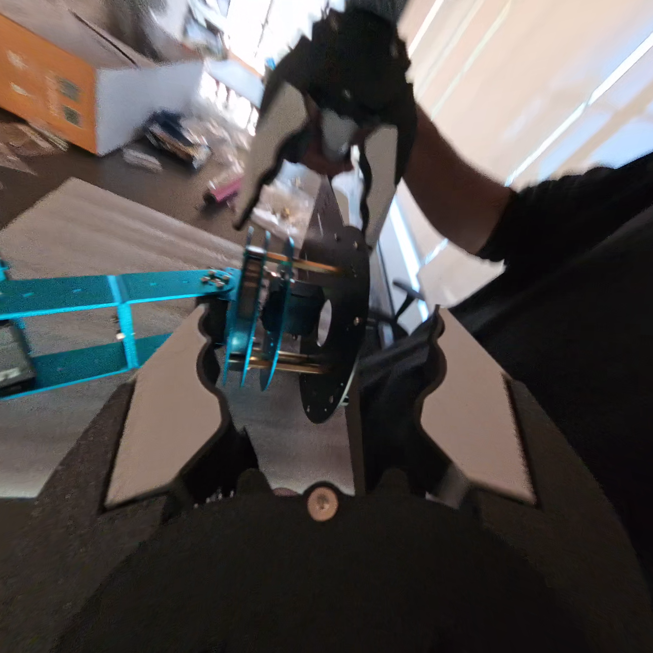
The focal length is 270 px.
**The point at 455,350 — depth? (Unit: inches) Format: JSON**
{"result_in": 3.8}

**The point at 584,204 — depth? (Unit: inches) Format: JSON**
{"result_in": 11.6}

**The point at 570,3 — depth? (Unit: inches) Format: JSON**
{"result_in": 85.9}

